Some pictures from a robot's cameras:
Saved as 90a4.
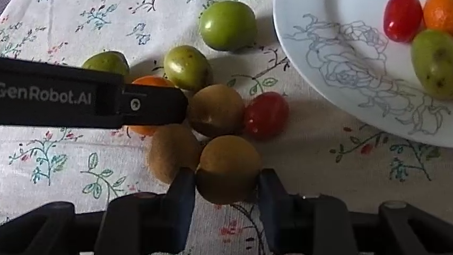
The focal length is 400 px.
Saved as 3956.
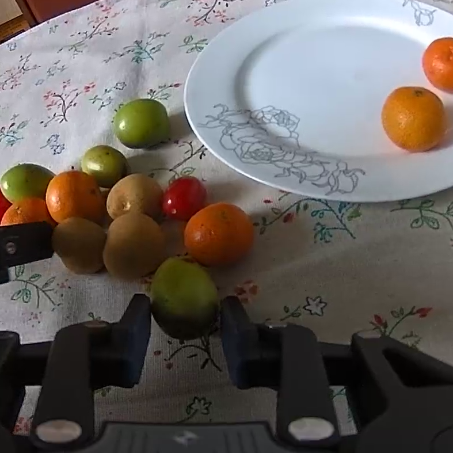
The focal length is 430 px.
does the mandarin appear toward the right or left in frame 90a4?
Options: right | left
right

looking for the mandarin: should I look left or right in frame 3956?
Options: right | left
left

